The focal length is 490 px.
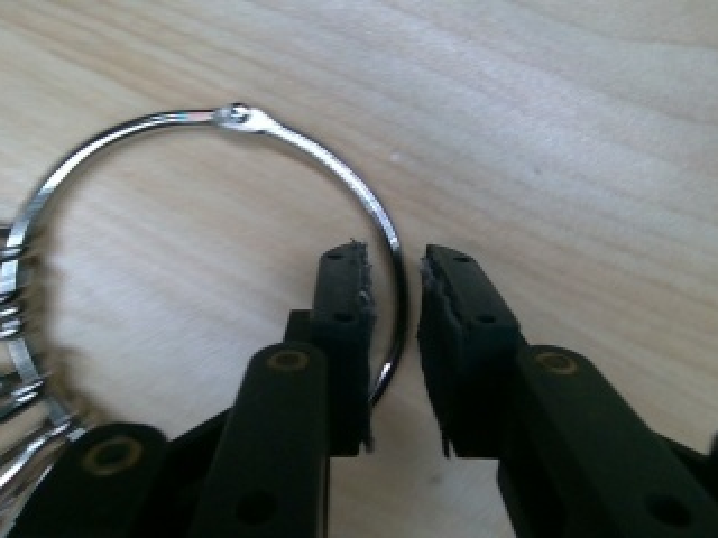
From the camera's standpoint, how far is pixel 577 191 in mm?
116

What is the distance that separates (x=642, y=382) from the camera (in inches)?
4.80

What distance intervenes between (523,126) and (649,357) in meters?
0.07

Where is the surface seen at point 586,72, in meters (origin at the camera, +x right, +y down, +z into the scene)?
(0.053, -0.046, 0.114)

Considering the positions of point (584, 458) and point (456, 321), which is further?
point (456, 321)

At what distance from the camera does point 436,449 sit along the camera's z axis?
0.12 m

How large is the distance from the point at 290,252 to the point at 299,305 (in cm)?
1.3

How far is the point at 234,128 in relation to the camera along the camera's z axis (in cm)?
11.1

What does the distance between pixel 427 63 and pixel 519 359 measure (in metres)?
0.07

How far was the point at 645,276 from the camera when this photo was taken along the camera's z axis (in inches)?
4.69

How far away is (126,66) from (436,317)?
8.8 cm

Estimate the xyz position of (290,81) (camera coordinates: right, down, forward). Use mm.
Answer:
(-16, -43, 110)

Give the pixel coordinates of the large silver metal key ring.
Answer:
(216, 119)

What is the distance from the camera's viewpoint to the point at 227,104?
0.11 metres

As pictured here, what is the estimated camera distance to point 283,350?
73 millimetres

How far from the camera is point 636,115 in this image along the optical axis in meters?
0.12

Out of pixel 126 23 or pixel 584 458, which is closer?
pixel 584 458

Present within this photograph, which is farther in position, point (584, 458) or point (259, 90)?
point (259, 90)
